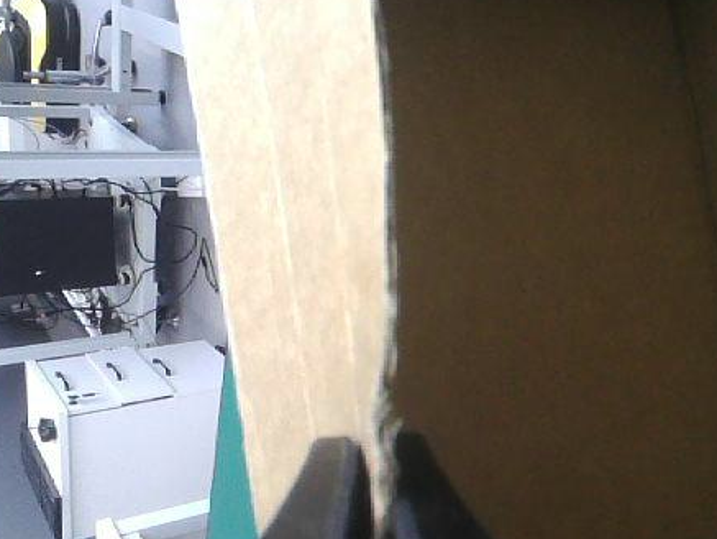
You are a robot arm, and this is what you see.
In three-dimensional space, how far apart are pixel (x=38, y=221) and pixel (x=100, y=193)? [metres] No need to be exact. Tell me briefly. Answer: A string stretched from pixel (x=38, y=221) to pixel (x=100, y=193) would measure 0.4 meters.
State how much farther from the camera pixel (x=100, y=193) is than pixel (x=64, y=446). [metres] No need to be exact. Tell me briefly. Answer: The depth of pixel (x=100, y=193) exceeds that of pixel (x=64, y=446) by 1.5 meters.
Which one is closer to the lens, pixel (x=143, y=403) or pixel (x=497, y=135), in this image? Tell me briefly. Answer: Between pixel (x=143, y=403) and pixel (x=497, y=135), the lens is nearest to pixel (x=497, y=135).
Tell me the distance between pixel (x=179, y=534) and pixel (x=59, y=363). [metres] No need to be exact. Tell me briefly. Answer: Straight-line distance, pixel (x=179, y=534) to pixel (x=59, y=363): 1.3 meters.
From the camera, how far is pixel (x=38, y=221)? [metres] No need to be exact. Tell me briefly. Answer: Seen from the camera, pixel (x=38, y=221) lies at a depth of 4.2 meters.
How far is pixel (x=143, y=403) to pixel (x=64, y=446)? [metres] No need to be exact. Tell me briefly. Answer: Pixel (x=143, y=403) and pixel (x=64, y=446) sit about 0.3 meters from each other.
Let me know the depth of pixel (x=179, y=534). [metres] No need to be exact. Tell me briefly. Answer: From the viewpoint of this photo, pixel (x=179, y=534) is 2.5 meters away.
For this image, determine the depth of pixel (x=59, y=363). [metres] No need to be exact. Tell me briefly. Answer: The distance from the camera to pixel (x=59, y=363) is 3.5 meters.
